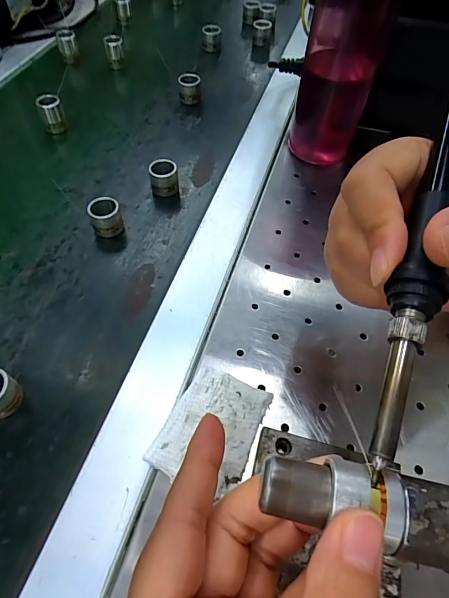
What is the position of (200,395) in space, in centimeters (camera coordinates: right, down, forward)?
(-1.5, 5.8, 23.2)

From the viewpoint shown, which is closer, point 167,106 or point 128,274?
point 128,274

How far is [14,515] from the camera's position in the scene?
0.205m

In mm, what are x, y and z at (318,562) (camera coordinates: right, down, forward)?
(27, 75, 110)

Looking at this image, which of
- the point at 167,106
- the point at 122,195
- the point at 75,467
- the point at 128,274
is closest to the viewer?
the point at 75,467

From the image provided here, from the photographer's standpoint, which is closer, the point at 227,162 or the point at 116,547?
the point at 116,547

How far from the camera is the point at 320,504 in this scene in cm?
12.5

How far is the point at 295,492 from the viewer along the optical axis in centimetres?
12.7

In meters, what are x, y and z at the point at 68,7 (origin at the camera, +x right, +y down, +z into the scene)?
(-0.226, -0.422, 0.556)

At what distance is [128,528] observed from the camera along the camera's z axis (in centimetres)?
20.0

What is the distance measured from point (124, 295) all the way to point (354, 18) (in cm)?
30.4

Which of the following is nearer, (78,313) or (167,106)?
(78,313)

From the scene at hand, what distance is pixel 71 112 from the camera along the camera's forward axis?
420 millimetres

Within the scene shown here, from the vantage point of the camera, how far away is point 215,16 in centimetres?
65.5

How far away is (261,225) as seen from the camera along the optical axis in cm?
32.2

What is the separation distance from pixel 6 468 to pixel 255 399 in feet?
0.482

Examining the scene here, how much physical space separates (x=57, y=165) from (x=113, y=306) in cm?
19.1

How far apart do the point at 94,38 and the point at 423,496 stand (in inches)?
27.80

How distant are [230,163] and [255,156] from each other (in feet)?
0.085

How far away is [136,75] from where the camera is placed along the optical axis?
0.493m

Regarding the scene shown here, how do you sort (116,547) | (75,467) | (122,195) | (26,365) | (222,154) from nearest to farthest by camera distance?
(116,547)
(75,467)
(26,365)
(122,195)
(222,154)

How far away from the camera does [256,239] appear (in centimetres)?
31.2

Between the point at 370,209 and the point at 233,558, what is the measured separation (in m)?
0.141
